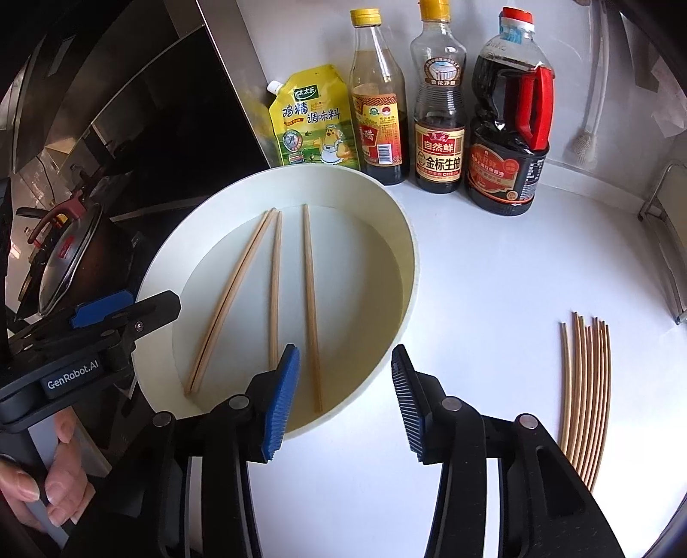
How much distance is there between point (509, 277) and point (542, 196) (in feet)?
0.584

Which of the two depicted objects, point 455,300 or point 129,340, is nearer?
point 129,340

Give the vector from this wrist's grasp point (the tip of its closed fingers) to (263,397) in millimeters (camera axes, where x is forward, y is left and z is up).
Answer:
(-49, 28, 2)

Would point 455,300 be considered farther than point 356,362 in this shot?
Yes

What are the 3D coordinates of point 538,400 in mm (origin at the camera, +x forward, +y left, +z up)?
(177, -174, -97)

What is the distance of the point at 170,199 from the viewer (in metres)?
0.456

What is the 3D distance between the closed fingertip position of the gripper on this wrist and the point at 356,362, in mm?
82

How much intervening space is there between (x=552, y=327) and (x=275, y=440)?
0.268 meters

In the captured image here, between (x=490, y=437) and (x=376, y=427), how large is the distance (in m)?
0.153

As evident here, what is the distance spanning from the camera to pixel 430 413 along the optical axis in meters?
0.072

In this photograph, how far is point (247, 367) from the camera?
224 mm

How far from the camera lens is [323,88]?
0.287 metres

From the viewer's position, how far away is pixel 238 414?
6.9 cm

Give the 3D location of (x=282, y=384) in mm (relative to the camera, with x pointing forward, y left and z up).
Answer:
(89, 22, -33)

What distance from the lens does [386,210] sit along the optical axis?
0.235 meters

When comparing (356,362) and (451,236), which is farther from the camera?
(451,236)

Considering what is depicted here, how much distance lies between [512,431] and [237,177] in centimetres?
45.3

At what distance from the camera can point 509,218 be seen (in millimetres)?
282

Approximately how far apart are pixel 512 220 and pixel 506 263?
0.074 metres

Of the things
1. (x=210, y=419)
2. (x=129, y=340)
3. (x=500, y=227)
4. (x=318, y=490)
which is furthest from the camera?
(x=500, y=227)

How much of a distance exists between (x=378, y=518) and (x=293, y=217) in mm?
328

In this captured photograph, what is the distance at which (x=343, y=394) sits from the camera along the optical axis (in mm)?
196

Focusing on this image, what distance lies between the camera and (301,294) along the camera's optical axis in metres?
0.252

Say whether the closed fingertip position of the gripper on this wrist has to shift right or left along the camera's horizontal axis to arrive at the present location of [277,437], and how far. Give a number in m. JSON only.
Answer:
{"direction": "left", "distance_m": 0.023}

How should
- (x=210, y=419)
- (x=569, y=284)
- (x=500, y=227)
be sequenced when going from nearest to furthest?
(x=210, y=419), (x=569, y=284), (x=500, y=227)

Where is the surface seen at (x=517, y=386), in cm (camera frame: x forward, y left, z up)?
(18.9, -15.3, -8.3)

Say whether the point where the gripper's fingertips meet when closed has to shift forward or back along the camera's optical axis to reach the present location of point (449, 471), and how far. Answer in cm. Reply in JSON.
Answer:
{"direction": "back", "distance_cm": 8.1}
